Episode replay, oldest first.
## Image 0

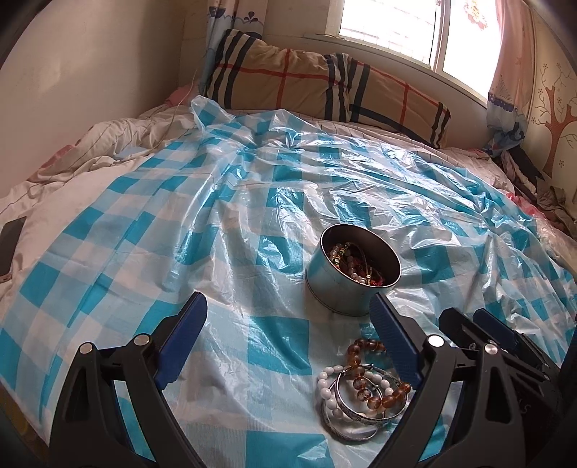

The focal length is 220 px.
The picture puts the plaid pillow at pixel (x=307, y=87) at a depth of 30.4 in.
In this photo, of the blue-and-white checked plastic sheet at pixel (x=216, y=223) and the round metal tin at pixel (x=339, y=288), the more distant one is the blue-and-white checked plastic sheet.
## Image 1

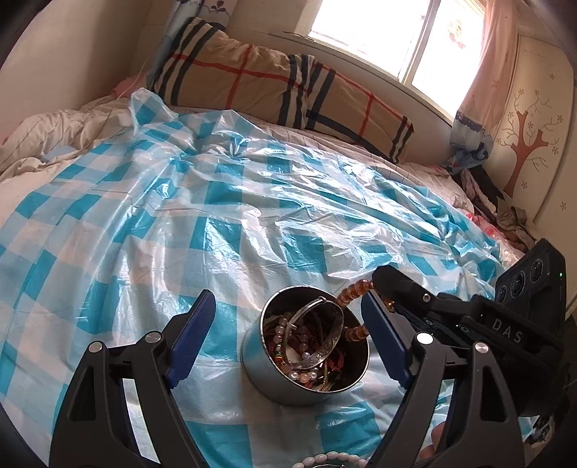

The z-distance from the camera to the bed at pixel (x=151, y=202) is 10.5 in.
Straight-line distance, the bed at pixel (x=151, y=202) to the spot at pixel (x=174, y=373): 10.6 in.
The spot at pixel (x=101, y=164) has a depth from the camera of 11.0 in.
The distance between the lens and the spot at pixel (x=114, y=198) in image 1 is 8.9 in.
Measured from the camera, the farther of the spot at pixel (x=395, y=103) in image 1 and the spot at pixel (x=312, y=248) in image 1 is the spot at pixel (x=395, y=103) in image 1.
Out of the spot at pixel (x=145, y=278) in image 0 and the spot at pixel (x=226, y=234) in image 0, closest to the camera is the spot at pixel (x=145, y=278) in image 0.
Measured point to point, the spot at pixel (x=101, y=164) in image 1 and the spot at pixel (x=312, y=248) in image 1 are 15.4 in apart.
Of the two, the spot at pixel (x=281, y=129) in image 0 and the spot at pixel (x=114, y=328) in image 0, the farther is the spot at pixel (x=281, y=129) in image 0.
